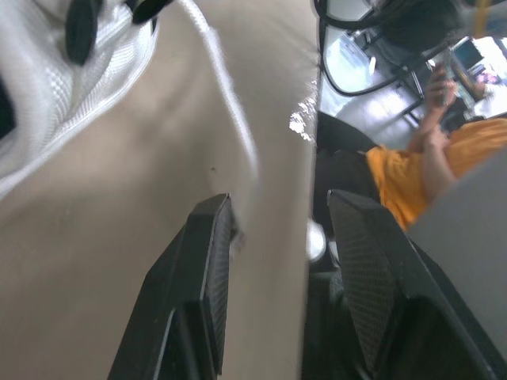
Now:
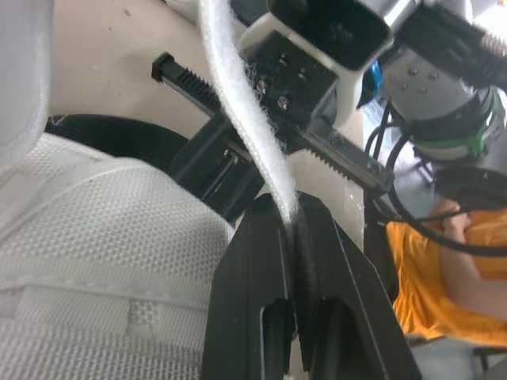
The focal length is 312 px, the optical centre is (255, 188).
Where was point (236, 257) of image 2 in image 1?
on the gripper
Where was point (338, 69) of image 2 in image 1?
out of view
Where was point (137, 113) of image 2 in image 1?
out of view
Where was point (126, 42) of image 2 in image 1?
out of view
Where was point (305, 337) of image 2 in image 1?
on the gripper
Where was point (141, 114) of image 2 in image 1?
out of view
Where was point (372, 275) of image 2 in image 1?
on the gripper
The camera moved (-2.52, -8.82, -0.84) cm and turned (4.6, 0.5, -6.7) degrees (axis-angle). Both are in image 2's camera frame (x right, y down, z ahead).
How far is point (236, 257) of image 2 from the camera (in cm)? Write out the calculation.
Match in image 1: it moves with the camera, so can't triangulate
Estimated depth ~ 6.4 cm
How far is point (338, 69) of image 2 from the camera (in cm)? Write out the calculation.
Match in image 1: out of view, so can't triangulate
Estimated depth ~ 11.5 cm
